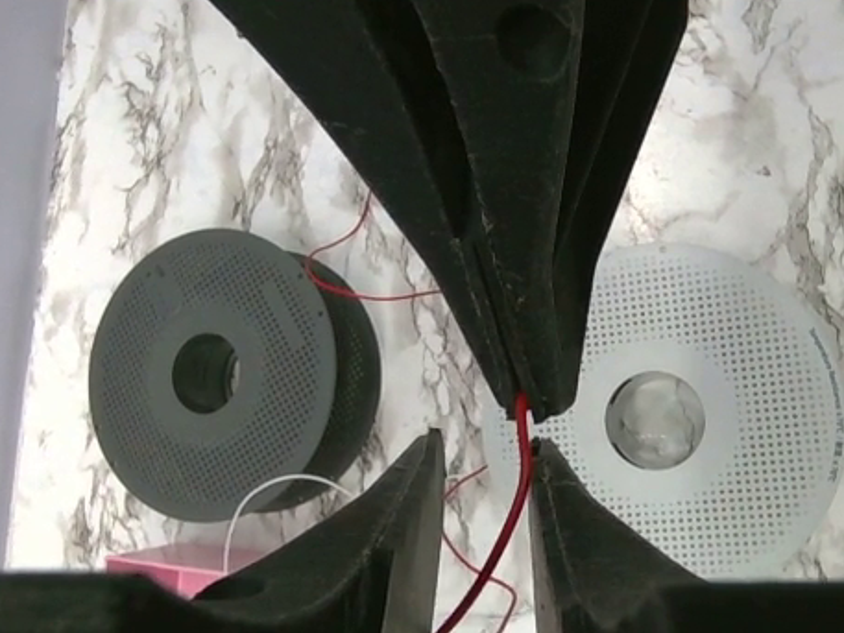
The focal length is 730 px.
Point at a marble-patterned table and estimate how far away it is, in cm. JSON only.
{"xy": [807, 98], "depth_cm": 45.7}
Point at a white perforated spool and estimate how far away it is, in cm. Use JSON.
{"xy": [752, 412], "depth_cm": 38.8}
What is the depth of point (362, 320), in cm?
52.5
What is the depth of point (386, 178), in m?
0.10
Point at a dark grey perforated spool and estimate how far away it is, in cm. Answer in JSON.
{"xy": [207, 375], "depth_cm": 52.6}
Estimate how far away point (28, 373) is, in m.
0.62
